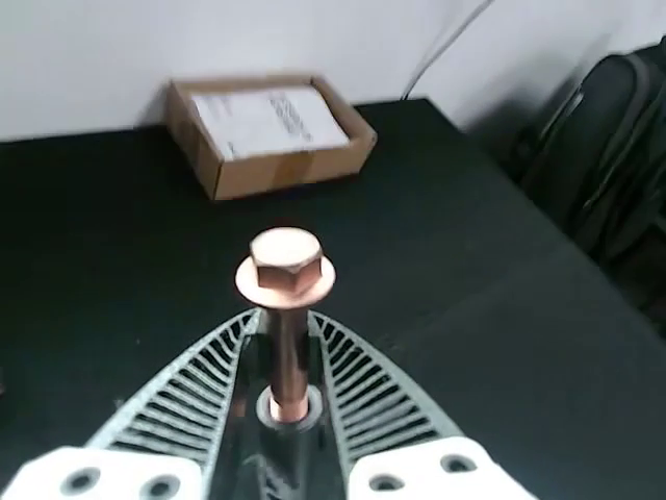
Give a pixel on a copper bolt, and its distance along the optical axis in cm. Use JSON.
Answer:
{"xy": [283, 273], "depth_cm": 10.3}

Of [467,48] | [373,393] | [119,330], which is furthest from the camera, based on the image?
[467,48]

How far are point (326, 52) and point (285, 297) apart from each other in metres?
0.507

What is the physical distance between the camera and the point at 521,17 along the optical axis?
0.717 metres

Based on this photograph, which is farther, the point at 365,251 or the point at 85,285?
the point at 365,251

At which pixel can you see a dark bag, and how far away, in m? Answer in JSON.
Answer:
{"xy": [614, 156], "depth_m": 0.736}

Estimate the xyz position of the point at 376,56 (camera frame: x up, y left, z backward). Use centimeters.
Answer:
(23.9, -6.9, -60.8)

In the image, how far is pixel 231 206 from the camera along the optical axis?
0.448m

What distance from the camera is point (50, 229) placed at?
362 millimetres

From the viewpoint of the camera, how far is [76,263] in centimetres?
35.1

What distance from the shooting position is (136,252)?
1.234ft

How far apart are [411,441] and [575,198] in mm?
801

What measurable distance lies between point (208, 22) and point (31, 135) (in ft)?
0.624

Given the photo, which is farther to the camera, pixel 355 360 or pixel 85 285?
pixel 85 285

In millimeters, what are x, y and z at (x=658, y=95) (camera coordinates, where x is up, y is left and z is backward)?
(220, -499, -702)

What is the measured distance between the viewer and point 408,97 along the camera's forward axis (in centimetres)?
71.0

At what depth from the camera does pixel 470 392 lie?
413 mm

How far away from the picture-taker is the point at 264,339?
117mm

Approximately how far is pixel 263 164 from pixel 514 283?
0.309 meters
